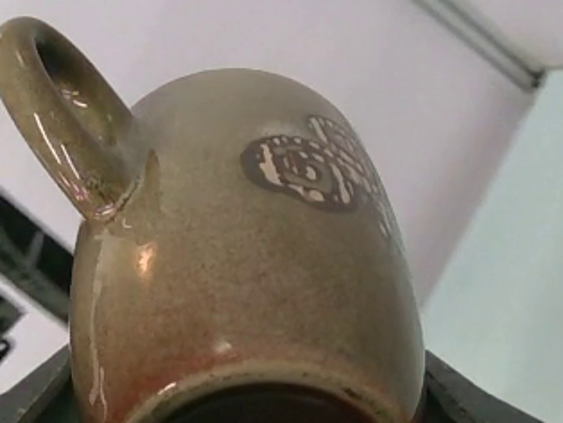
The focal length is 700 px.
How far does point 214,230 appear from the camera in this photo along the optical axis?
98 millimetres

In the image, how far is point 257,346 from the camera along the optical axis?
0.280ft

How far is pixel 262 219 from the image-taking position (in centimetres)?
9.9

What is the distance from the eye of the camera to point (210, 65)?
80.3 centimetres

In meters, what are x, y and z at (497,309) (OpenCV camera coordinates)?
(0.237, 0.108, 0.775)

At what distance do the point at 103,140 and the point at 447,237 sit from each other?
34.82 inches

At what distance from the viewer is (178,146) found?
11.4 cm

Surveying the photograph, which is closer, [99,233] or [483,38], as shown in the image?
[99,233]

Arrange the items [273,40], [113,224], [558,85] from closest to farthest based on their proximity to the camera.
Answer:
[113,224]
[273,40]
[558,85]

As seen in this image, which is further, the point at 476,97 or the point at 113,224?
the point at 476,97

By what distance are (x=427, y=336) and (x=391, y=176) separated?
8.20 inches

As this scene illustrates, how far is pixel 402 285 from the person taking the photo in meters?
0.107

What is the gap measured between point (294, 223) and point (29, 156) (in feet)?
2.289

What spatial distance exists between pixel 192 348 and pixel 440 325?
2.591 ft

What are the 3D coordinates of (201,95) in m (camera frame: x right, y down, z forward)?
(-0.015, -0.021, 0.128)

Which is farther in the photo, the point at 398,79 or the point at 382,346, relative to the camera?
the point at 398,79

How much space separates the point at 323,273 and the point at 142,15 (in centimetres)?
72.3

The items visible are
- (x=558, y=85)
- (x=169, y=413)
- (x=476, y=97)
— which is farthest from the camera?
(x=476, y=97)

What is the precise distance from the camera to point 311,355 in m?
0.086

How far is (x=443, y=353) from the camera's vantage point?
0.809m

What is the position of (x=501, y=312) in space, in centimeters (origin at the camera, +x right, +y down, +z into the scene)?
(23.9, 11.1, 76.9)

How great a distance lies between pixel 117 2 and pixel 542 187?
514 millimetres

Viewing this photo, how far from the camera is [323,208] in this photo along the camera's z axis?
0.104 metres
